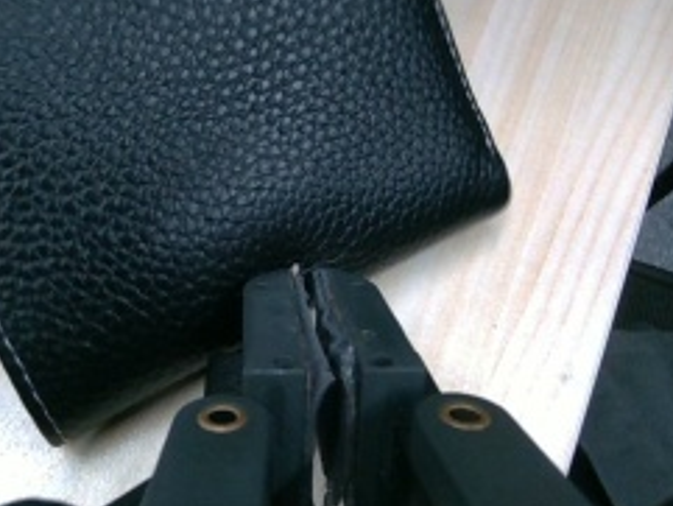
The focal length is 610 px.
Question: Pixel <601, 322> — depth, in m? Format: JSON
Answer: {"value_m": 0.131}

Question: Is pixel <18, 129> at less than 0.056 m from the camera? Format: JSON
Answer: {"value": false}

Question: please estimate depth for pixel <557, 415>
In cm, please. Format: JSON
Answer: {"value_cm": 11.9}

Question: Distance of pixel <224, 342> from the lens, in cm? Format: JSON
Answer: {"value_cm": 9.4}

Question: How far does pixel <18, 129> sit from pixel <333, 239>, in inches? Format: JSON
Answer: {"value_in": 2.1}

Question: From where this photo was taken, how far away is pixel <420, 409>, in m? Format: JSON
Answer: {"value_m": 0.069}

